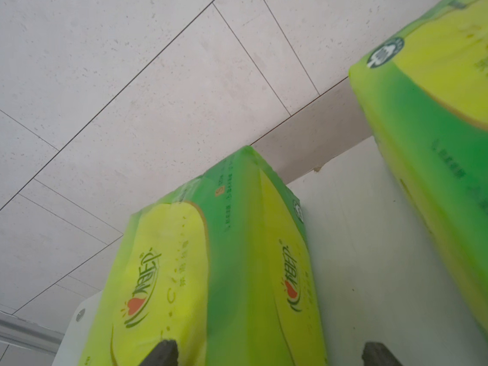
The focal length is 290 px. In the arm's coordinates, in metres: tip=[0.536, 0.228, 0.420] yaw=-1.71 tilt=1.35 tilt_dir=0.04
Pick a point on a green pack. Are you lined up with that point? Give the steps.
Green pack: at (210, 281)
Spot straight below the gripper: (269, 353)
Error right in the image ≈ -0.016 m
Error up in the image ≈ 0.024 m
Image right, in the arm's axes = (cos(yaw), sin(yaw)) = (cos(-1.71), sin(-1.71)) = (-0.139, -0.990)
Image up, in the arm's axes = (-sin(yaw), cos(yaw)) = (0.990, -0.139)
Move = error right · image right + error up · image up = -0.016 · (-0.139, -0.990) + 0.024 · (0.990, -0.139) = (0.026, 0.013) m
Target = tip + move = (0.536, 0.228) + (0.026, 0.013) = (0.562, 0.241) m
Length of the move = √(0.026² + 0.013²) = 0.029 m
Lined up (within 0.02 m)? 0.029 ≥ 0.02, so no
